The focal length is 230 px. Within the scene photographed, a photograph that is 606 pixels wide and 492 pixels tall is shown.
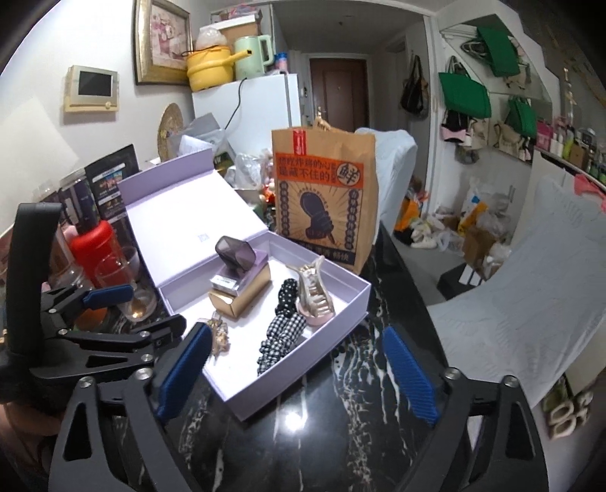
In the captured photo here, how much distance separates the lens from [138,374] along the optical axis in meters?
0.066

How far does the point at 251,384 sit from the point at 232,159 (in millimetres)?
665

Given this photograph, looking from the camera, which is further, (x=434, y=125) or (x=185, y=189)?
(x=434, y=125)

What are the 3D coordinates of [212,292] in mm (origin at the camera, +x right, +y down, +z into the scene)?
(-124, 49, 320)

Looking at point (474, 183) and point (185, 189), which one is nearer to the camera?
point (185, 189)

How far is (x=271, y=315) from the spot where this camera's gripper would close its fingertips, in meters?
0.209

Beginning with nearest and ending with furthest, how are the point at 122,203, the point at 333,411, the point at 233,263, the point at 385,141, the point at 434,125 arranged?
1. the point at 333,411
2. the point at 233,263
3. the point at 122,203
4. the point at 385,141
5. the point at 434,125

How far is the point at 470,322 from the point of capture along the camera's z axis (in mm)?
549

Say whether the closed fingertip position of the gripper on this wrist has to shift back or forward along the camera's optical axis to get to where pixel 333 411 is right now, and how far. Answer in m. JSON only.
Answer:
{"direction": "forward", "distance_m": 0.082}

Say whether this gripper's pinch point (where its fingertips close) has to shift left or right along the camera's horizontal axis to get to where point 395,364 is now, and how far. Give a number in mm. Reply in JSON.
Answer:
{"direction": "right", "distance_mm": 45}

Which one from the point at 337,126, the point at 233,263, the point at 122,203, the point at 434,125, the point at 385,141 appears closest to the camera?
the point at 233,263

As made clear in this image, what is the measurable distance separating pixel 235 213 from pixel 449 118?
1.852 metres

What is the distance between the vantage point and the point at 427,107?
1460 millimetres

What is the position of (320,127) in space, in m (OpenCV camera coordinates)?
(0.034, -0.203, 0.320)

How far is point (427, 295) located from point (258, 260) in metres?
1.295

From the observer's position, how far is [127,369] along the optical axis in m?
0.090

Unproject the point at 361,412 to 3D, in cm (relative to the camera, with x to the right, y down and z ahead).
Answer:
(6.8, 16.7, 20.6)

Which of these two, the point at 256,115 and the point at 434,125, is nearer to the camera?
the point at 256,115

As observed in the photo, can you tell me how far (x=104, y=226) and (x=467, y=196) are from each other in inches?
90.46

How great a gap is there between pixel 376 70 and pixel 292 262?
11.932 feet

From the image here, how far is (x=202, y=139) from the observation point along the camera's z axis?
590 millimetres

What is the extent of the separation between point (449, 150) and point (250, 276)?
6.506 feet

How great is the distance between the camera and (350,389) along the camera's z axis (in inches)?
9.10

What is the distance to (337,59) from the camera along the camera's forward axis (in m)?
2.669

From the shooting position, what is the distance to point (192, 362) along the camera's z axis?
8.8cm

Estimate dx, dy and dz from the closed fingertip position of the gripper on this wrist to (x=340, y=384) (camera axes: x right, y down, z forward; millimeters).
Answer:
(47, 108, 109)

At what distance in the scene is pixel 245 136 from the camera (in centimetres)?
97.1
